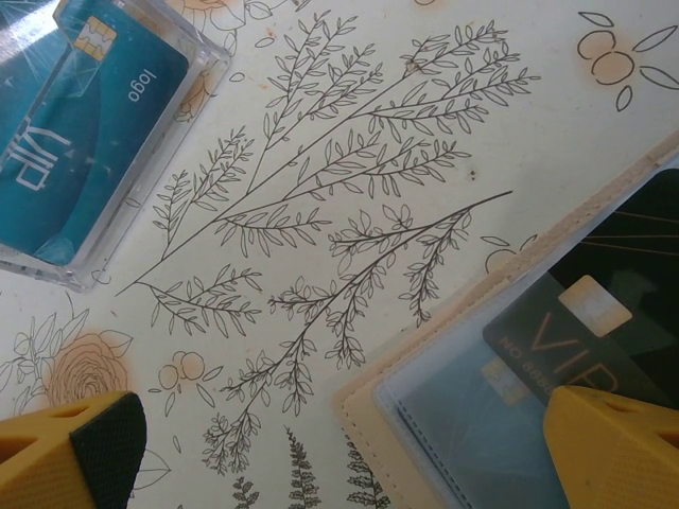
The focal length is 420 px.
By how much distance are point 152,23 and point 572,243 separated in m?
0.15

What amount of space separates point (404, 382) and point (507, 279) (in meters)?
0.04

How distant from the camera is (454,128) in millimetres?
121

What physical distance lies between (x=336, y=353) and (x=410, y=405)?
2.5cm

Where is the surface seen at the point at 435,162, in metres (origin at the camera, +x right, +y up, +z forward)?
(0.029, 0.027, 0.121)

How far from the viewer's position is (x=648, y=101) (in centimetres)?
10.5

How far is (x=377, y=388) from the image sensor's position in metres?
0.12

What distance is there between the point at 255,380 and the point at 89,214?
3.37 inches

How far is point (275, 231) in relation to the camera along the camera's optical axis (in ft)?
0.45

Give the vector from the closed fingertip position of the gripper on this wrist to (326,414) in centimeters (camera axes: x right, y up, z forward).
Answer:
(-0.4, -1.2, 2.8)

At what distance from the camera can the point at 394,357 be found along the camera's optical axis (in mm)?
117

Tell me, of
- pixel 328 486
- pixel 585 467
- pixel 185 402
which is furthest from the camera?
pixel 185 402

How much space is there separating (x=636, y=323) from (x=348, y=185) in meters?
0.08

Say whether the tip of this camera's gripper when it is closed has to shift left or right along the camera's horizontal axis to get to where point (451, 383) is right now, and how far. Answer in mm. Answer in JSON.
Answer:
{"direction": "right", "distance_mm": 29}

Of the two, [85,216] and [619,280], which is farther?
[85,216]

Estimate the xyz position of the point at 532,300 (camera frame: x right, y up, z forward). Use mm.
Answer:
(46, -11, 96)

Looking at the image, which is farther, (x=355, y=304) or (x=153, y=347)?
(x=153, y=347)

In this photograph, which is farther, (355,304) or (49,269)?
(49,269)

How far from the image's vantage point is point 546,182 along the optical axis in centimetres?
11.0

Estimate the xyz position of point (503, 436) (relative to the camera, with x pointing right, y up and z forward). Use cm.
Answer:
(4.2, -4.5, 10.4)

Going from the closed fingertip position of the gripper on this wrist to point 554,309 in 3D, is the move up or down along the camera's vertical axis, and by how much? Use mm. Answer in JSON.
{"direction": "up", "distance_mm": 23}

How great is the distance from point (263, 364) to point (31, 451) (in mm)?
69

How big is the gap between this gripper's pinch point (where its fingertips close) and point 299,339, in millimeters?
37

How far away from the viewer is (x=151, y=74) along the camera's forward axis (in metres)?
0.14

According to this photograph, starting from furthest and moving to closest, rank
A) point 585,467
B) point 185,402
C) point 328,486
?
point 185,402
point 328,486
point 585,467

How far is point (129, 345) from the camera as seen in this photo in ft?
0.49

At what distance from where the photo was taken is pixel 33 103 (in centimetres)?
13.1
